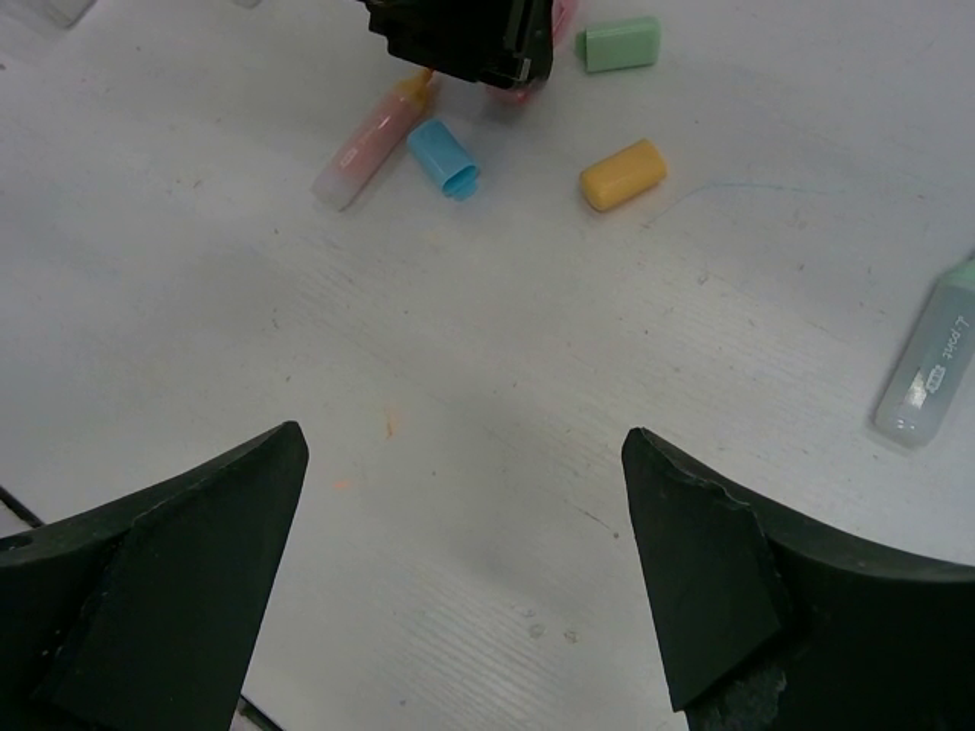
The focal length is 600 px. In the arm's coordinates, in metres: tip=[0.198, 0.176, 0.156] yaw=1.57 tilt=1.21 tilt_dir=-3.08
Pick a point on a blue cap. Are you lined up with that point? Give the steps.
Blue cap: pixel (431, 143)
Where the gripper would land if it went straight down: (524, 500)
Offset right in the image ≈ -0.045 m
Offset up in the image ≈ 0.186 m
Image right, in the arm's axes = (cos(yaw), sin(yaw)) = (cos(1.57), sin(1.57)) = (0.001, 1.000)
Image up, in the arm's axes = (-sin(yaw), cos(yaw)) = (-1.000, 0.001)
Move = offset right × image right + offset up × image up = -0.045 × (0.001, 1.000) + 0.186 × (-1.000, 0.001) = (-0.186, -0.045) m
Target = tip + move = (0.198, 0.176) + (-0.186, -0.045) = (0.012, 0.131) m
Distance to move = √((-0.186)² + (-0.045)²) = 0.191 m
Lined up (within 0.02 m)? 0.191 ≥ 0.02, so no
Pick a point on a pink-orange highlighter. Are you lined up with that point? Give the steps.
Pink-orange highlighter: pixel (401, 107)
Where the gripper would land if it went straight down: (524, 500)
Offset right in the image ≈ -0.065 m
Offset up in the image ≈ 0.217 m
Image right, in the arm's axes = (cos(yaw), sin(yaw)) = (cos(1.57), sin(1.57)) = (0.001, 1.000)
Image up, in the arm's axes = (-sin(yaw), cos(yaw)) = (-1.000, 0.001)
Move = offset right × image right + offset up × image up = -0.065 × (0.001, 1.000) + 0.217 × (-1.000, 0.001) = (-0.217, -0.065) m
Target = tip + move = (0.198, 0.176) + (-0.217, -0.065) = (-0.019, 0.111) m
Distance to move = √((-0.217)² + (-0.065)²) = 0.227 m
Lined up (within 0.02 m)? 0.227 ≥ 0.02, so no
